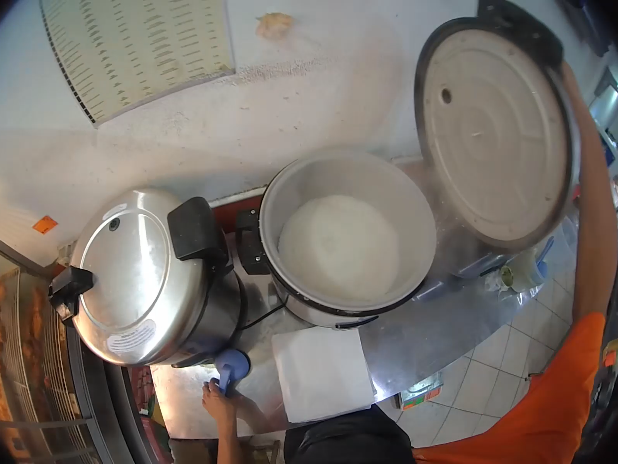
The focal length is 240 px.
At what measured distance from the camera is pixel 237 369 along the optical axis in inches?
21.33

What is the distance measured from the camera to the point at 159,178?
0.477 meters

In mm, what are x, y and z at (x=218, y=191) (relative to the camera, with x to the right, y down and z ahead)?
(-243, -109, 601)

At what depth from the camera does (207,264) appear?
382mm

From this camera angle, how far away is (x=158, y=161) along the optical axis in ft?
1.405

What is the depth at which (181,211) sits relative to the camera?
379 mm

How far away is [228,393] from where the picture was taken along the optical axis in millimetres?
507

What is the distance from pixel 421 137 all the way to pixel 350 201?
0.855 feet

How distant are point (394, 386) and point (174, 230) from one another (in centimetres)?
70.0

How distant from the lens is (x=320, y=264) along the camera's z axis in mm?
543

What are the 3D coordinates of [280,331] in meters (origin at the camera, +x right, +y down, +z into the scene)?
(-0.079, 0.286, 0.639)

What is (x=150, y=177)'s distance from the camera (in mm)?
456

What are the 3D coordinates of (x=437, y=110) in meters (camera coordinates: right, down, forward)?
(0.252, -0.236, 0.369)

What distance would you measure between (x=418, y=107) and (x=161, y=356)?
69.2cm

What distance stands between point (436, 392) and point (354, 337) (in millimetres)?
1119

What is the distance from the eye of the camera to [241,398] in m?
0.519
